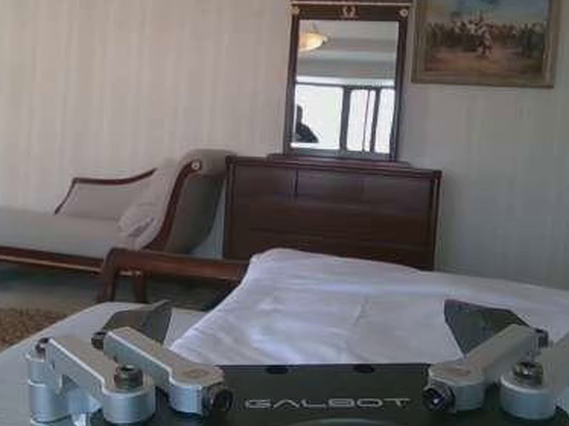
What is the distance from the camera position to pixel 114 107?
12.742 feet

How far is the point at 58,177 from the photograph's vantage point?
4001 mm

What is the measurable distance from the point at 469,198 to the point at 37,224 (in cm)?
252.8

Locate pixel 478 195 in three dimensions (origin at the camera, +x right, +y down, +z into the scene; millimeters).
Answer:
(1136, -107, 3530)

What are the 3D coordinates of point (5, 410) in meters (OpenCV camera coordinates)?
(-0.490, 0.344, 1.059)

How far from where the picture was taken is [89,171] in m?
3.957

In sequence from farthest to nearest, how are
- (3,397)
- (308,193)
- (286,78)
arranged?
1. (286,78)
2. (308,193)
3. (3,397)

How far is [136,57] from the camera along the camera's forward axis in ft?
12.551

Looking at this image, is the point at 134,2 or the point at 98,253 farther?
the point at 134,2

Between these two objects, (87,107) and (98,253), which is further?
(87,107)

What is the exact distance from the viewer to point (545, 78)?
3392 mm

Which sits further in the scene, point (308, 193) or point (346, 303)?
point (308, 193)

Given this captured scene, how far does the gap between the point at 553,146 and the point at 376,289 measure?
2.506 m

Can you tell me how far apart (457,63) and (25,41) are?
2830 millimetres

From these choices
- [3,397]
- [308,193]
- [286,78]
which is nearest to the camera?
[3,397]

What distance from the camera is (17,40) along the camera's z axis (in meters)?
3.964

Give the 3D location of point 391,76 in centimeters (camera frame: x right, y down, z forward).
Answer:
(63.3, -81.1, 351.4)

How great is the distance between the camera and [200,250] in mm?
3748

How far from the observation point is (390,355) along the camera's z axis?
3.119ft

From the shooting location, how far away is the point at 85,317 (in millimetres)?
1643

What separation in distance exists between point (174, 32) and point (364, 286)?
2.868 m

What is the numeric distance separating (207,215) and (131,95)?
39.82 inches

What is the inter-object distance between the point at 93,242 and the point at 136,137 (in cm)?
89.3
